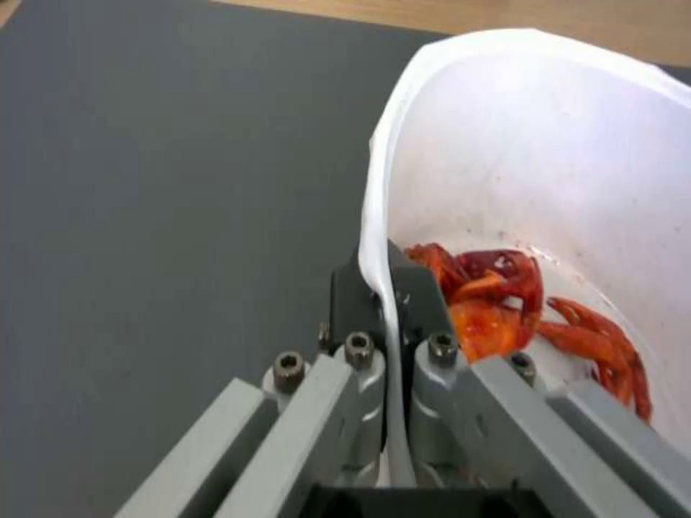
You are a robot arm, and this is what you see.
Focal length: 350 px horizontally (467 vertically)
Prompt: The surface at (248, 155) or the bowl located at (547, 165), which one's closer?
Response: The bowl located at (547, 165).

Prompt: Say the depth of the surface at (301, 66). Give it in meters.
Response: It's about 0.301 meters away.

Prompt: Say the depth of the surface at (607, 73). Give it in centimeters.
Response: That's 17.4 centimeters.

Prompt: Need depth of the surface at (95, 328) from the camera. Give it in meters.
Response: Looks like 0.170 meters.

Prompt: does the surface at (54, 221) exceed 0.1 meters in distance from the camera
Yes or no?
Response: Yes.

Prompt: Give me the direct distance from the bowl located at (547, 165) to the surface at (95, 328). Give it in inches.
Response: The distance is about 9.9 inches.

